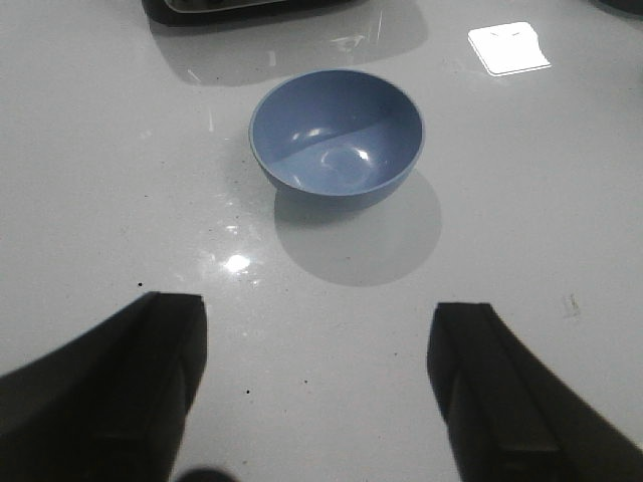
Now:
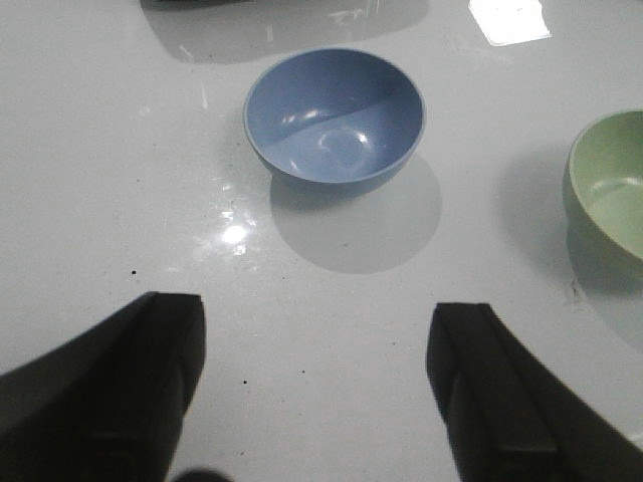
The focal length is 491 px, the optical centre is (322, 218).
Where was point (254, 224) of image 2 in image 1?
[259, 238]
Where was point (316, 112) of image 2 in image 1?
[319, 131]
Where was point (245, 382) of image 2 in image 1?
[248, 392]
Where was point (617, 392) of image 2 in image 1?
[617, 402]
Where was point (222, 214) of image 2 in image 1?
[227, 228]
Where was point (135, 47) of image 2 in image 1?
[145, 70]
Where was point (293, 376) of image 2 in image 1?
[296, 386]
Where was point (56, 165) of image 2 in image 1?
[67, 181]
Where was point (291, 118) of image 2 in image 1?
[295, 137]
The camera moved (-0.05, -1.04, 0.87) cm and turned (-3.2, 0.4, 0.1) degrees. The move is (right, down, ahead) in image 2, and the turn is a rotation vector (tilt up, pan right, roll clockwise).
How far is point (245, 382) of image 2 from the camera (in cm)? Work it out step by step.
In image 1: (248, 392)
Lens distortion: small
Without the rotation = (248, 392) rotated by (3.2, -0.4, -0.1) degrees = (246, 362)
Disparity in y = 362 - 382 = -20 px
Pixels from centre = 362 - 218 = 144 px
Depth = (focal length * move down - pixels from centre * move ahead) / disparity = (491 * (-1.04) - 144 * 0.87) / (-20) = (-510.64 - 125.28) / (-20) = -635.92 / (-20) = 31.8 cm
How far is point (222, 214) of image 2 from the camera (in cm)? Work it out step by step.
In image 1: (227, 228)
Lens distortion: small
Without the rotation = (227, 228) rotated by (3.2, -0.4, -0.1) degrees = (223, 201)
Disparity in y = 201 - 214 = -13 px
Pixels from centre = 201 - 218 = -17 px
Depth = (focal length * move down - pixels from centre * move ahead) / disparity = (491 * (-1.04) - (-17) * 0.87) / (-13) = (-510.64 - (-14.79)) / (-13) = -495.85 / (-13) = 38.1 cm
